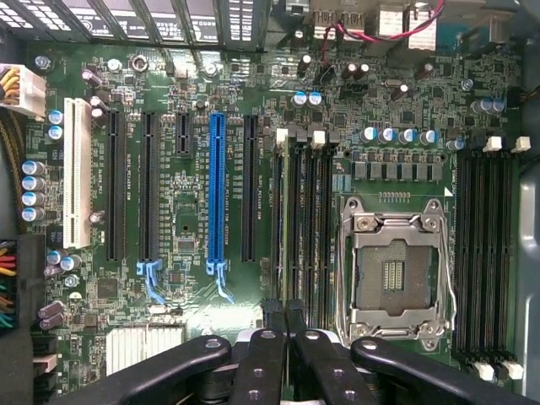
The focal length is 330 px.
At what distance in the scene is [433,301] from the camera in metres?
0.221

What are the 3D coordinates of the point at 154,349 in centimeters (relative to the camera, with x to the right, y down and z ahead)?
(-7.0, 8.7, 20.0)

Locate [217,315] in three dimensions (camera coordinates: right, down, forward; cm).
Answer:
(-3.3, 7.0, 21.0)

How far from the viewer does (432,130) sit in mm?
221

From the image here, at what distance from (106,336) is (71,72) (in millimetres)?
160

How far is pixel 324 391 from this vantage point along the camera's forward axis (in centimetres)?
7.6

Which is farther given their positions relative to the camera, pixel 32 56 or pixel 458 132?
pixel 458 132

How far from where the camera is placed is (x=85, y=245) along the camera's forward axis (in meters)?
0.195

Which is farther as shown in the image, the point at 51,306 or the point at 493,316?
the point at 493,316

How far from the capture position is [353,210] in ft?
0.707

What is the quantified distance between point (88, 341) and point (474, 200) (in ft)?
0.872

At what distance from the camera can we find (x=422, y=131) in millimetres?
221

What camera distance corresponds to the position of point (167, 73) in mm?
205

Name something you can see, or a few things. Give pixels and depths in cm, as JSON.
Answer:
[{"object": "ram", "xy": [286, 219], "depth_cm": 20.7}, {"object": "open processor socket", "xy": [392, 270], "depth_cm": 21.8}, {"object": "motherboard", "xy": [190, 169], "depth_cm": 20.7}]

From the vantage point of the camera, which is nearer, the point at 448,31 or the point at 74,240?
the point at 74,240

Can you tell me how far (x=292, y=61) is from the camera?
0.695 feet

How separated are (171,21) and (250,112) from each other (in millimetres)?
66

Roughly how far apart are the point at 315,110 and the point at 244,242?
0.314 feet
